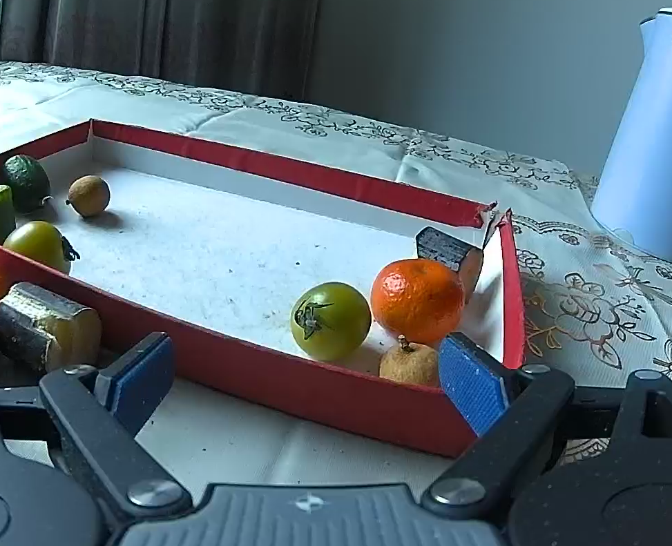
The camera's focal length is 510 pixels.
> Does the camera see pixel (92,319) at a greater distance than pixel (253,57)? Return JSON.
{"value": false}
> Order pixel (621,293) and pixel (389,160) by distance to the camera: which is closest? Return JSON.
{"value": "pixel (621,293)"}
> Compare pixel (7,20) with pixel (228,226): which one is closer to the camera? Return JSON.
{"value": "pixel (228,226)"}
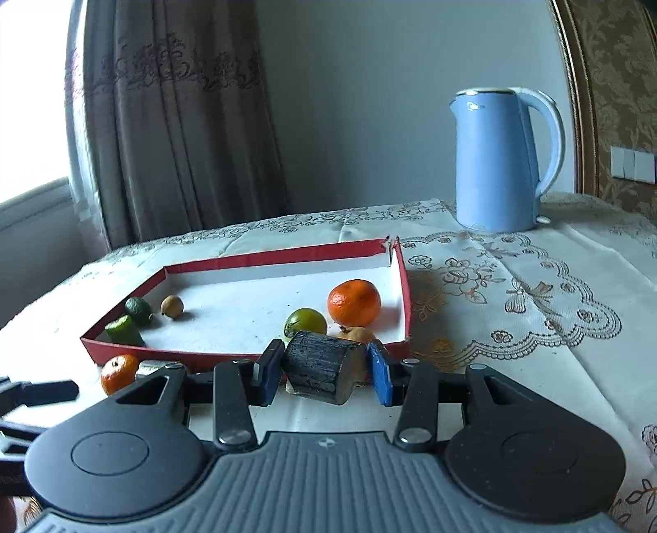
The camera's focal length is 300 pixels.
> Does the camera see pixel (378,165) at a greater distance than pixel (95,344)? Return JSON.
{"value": true}
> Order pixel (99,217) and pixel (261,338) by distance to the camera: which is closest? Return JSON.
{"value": "pixel (261,338)"}
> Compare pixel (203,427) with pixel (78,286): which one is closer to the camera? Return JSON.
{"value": "pixel (203,427)"}
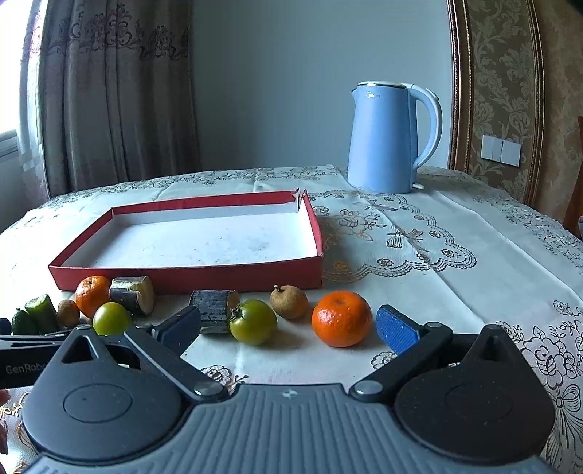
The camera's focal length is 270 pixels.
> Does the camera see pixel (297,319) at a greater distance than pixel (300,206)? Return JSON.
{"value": false}
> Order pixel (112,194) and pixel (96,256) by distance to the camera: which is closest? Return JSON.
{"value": "pixel (96,256)"}
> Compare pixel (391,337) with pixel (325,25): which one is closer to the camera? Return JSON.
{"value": "pixel (391,337)"}
